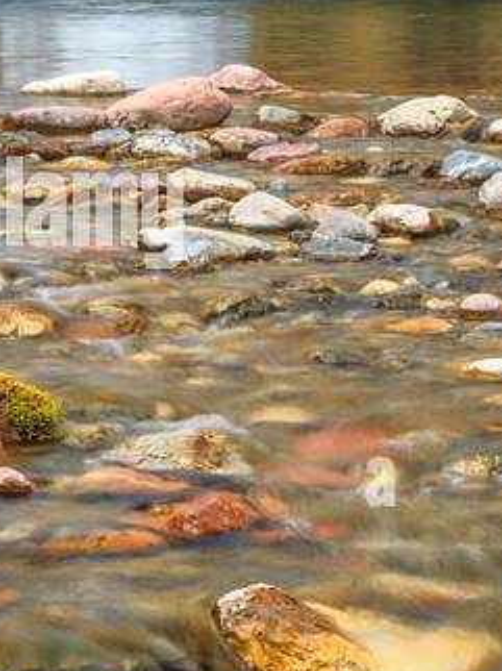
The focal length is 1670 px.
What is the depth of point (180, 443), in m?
3.506
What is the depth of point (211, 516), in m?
3.176
